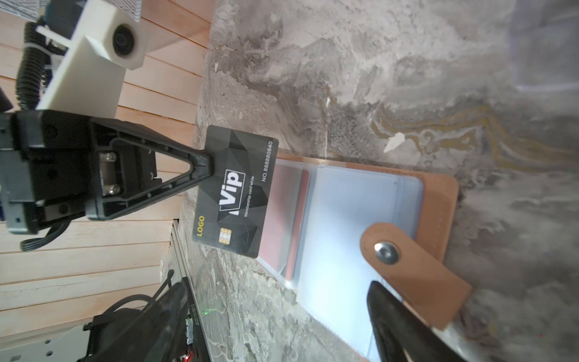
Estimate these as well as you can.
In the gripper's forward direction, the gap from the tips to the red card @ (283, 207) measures 0.08 meters.
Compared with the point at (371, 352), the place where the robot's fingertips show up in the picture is higher.
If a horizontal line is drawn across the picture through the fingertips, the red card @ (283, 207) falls above it.
